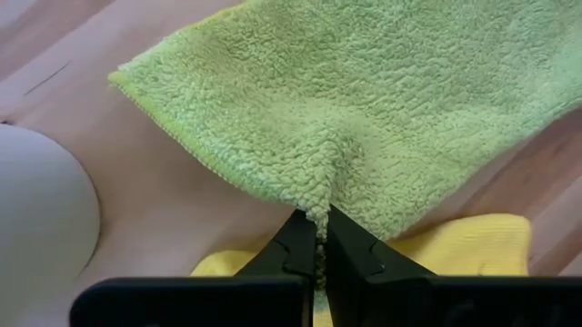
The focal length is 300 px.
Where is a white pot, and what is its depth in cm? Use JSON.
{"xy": [49, 205], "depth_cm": 14.7}
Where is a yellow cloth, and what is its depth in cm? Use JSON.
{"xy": [477, 245], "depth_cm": 17.7}
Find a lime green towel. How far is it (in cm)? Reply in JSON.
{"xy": [344, 103], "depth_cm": 15.2}
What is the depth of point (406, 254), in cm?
17.0
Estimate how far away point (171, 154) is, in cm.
16.0
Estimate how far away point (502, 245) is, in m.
0.180
